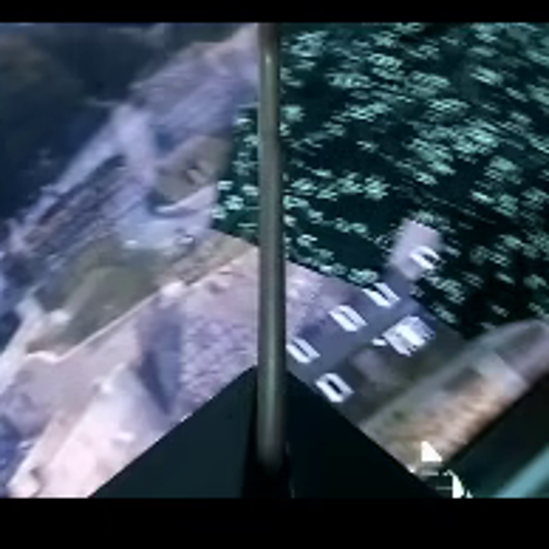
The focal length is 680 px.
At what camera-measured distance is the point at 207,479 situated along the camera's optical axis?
4.13 inches

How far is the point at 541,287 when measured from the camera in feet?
1.295

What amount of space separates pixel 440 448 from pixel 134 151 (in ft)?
0.916

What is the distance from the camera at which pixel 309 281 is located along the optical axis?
42.7cm

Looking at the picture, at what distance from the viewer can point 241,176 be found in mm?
449

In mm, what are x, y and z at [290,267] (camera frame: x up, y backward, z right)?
(4, -429, 10)

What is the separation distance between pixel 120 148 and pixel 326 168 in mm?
150

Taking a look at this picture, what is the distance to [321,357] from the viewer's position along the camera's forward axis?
41.4 centimetres

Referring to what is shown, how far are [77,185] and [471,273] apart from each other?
0.271 metres

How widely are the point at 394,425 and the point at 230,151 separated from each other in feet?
0.676

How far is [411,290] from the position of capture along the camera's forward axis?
41.2 centimetres

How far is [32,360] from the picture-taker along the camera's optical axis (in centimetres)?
44.7

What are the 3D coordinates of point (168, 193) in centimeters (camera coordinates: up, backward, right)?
(5.5, -45.9, -7.2)

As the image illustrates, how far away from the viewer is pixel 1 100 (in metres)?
0.501

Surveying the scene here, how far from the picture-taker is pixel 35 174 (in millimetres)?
483

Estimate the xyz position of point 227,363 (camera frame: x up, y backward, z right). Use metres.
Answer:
(-0.055, -0.420, -0.029)

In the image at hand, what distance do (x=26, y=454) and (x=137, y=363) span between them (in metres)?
0.090

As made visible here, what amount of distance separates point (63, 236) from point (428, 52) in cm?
27.2
